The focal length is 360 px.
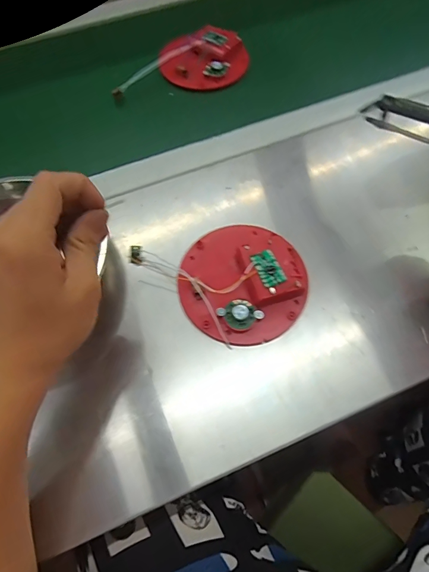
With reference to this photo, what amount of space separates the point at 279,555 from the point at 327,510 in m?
0.157

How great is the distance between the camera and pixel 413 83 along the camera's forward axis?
1.779ft

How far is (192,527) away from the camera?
0.344 metres

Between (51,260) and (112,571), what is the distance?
11.42 inches

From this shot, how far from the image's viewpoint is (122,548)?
0.322 m

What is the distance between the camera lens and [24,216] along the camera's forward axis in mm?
200

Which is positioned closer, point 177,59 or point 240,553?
point 240,553

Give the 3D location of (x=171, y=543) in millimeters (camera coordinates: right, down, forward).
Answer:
(-39, 234, 330)

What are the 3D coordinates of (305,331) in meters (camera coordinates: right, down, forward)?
(0.081, 0.041, 0.325)

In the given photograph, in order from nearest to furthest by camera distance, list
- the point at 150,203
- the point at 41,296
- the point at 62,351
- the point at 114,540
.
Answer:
the point at 41,296, the point at 62,351, the point at 114,540, the point at 150,203

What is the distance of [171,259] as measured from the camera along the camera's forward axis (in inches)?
14.50

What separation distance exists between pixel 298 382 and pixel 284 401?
20 millimetres

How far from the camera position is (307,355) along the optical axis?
317 millimetres

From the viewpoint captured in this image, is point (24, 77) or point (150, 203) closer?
point (150, 203)

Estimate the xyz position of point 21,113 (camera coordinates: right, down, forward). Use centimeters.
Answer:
(-29.3, -26.2, 55.1)

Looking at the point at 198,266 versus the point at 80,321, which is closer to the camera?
the point at 80,321

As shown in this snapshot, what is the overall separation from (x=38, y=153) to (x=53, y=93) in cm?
9.7

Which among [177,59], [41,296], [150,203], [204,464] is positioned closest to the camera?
[41,296]

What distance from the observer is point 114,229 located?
0.381 meters

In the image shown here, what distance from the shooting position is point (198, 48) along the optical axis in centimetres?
50.3

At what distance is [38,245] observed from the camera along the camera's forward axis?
20.5cm

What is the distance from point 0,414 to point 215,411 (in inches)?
6.25
